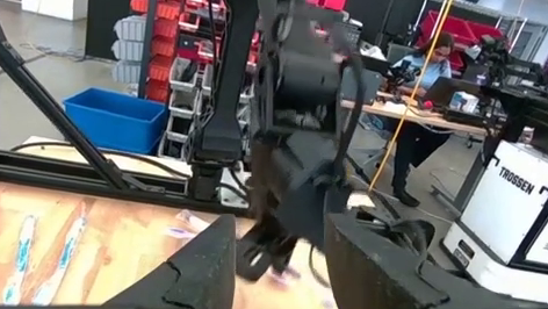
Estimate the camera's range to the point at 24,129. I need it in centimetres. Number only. 233.8
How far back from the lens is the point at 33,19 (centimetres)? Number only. 482.5
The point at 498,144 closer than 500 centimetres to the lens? Yes
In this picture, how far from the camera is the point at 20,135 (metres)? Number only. 2.242
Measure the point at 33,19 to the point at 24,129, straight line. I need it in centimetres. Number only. 340.0
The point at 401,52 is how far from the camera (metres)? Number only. 3.248
